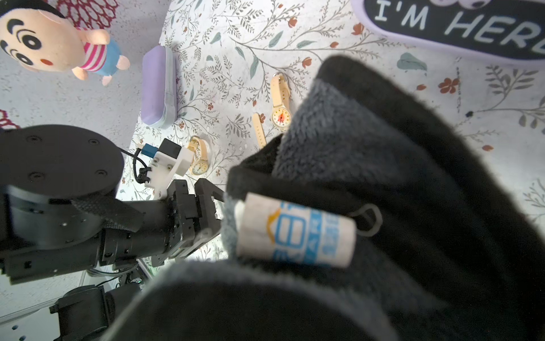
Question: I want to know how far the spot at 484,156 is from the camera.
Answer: ~7.3 in

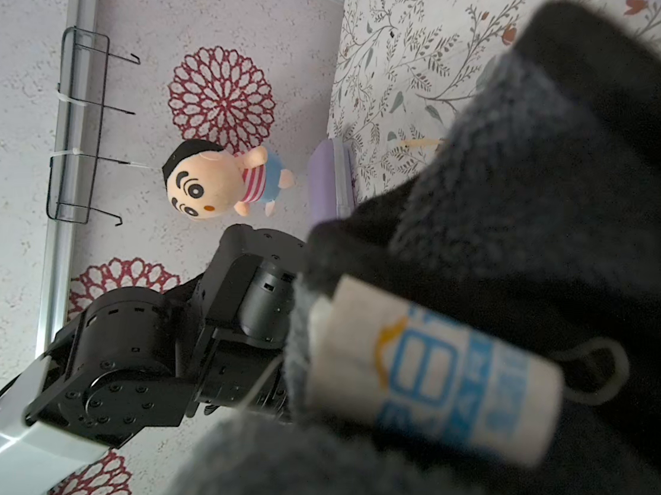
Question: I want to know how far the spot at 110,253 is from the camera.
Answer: ~25.9 in

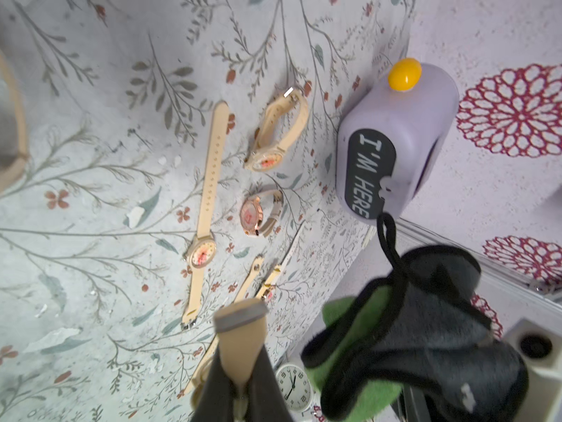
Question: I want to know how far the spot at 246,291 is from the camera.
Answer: ~12.6 in

